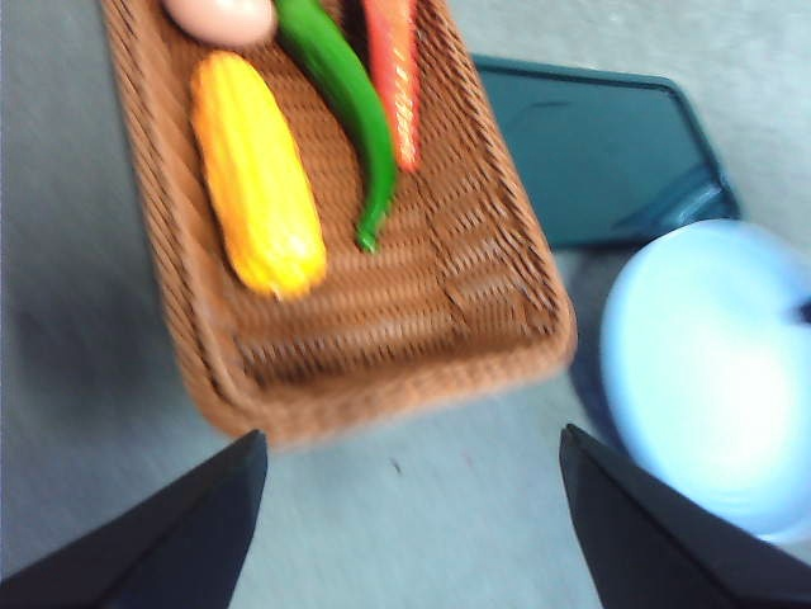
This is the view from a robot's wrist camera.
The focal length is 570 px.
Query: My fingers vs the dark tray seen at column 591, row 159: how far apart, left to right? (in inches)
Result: Maybe 5.6 in right.
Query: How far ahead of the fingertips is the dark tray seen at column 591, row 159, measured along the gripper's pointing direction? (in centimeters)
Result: 37.5 cm.
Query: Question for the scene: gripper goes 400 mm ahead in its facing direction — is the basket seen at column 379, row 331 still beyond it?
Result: No
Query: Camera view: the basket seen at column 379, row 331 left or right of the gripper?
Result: The basket seen at column 379, row 331? left.
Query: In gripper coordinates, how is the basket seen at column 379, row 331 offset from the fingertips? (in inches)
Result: You'd move 0.8 in left, 2.1 in down and 7.4 in forward.
